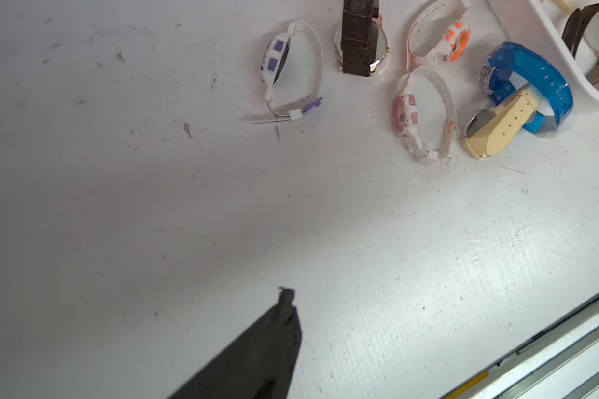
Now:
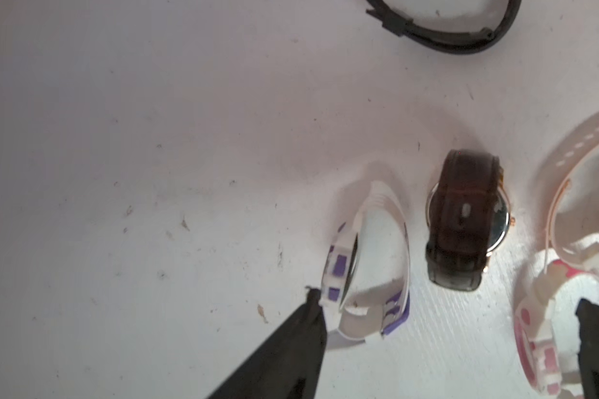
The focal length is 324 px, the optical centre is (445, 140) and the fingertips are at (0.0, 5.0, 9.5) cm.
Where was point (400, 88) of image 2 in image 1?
out of view
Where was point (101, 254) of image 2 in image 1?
[6, 83]
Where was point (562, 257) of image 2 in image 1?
[414, 56]
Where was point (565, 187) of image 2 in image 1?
[416, 34]
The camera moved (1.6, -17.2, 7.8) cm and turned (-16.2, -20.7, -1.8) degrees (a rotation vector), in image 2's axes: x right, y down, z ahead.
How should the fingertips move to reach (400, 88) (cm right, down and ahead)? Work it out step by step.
Same point in image 1: out of view, so can't triangulate
Depth by eye ~ 15.4 cm
Right of the camera ~ -2.1 cm
Down from the camera ~ -2.3 cm
From the fingertips = (right, down, depth) - fingertips = (-2.1, -2.3, 15.4) - (0.0, 5.0, 9.5) = (-2.1, -7.3, 5.9) cm
Between the fingers? no
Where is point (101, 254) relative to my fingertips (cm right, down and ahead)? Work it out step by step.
Same point in image 1: (6, 83)
Lens distortion: small
With the camera's turn undone = (6, 83) rotated by (16.2, 20.7, 1.8) degrees = (219, 6)
Shift in y = 6 - 254 = -248 px
Pixels from centre = 6 - 140 = -134 px
Depth = (focal length * move down - pixels from centre * move ahead) / shift = (324 * (-17.2) - (-134) * 7.8) / (-248) = (-5572.8 - (-1045.2)) / (-248) = -4527.6 / (-248) = 18.3 cm
Right of the camera ~ -19.5 cm
Down from the camera ~ 6.1 cm
From the fingertips = (right, down, depth) - fingertips = (-19.5, 6.1, 18.3) - (0.0, 5.0, 9.5) = (-19.5, 1.1, 8.8) cm
Between the fingers? no
